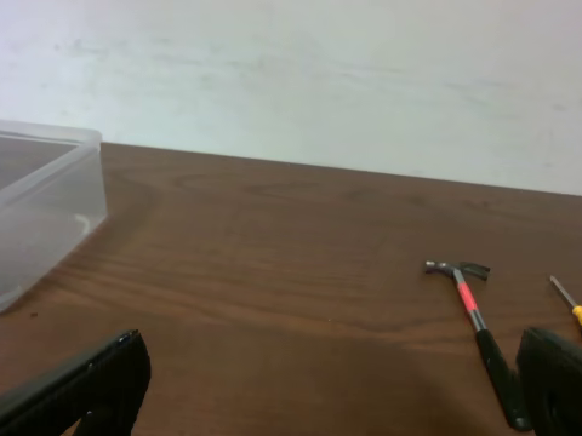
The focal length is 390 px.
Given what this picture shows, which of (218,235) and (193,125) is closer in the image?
(218,235)

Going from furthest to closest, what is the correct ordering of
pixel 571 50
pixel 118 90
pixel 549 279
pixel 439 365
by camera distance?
pixel 118 90, pixel 571 50, pixel 549 279, pixel 439 365

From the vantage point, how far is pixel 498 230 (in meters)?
0.471

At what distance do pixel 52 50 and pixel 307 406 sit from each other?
1.985 ft

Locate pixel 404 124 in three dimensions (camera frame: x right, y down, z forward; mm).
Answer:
(167, -138, 564)

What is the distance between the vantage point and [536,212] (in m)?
0.516

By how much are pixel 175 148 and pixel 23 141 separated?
0.237 metres

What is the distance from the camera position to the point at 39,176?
33.3 centimetres

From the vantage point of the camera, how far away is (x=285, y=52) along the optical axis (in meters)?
0.543

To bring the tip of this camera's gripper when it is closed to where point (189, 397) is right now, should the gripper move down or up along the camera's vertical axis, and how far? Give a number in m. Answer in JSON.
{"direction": "down", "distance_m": 0.088}

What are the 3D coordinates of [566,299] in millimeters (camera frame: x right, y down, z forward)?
(270, 80, 362)

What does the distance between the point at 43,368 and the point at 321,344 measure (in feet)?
0.659

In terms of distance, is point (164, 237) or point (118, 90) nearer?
point (164, 237)

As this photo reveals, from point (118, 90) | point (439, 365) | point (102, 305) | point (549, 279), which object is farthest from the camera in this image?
point (118, 90)

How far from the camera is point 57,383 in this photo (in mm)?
70

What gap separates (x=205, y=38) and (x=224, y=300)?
14.96 inches

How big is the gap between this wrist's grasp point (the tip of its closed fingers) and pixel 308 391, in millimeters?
203

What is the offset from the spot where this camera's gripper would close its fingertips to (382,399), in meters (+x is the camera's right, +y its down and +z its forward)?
(0.057, 0.094, 0.178)

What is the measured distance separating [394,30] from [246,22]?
19.7 cm

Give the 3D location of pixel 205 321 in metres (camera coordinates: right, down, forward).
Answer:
(-0.070, 0.086, 0.333)

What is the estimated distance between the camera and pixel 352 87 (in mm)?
551

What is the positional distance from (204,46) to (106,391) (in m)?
0.552

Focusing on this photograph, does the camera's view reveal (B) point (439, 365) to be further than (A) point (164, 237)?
No

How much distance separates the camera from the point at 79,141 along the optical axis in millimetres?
405

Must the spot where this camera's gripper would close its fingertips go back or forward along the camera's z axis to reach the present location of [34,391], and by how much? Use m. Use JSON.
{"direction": "back", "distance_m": 0.028}

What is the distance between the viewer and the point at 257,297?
14.19 inches

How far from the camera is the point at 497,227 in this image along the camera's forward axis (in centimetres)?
48.0
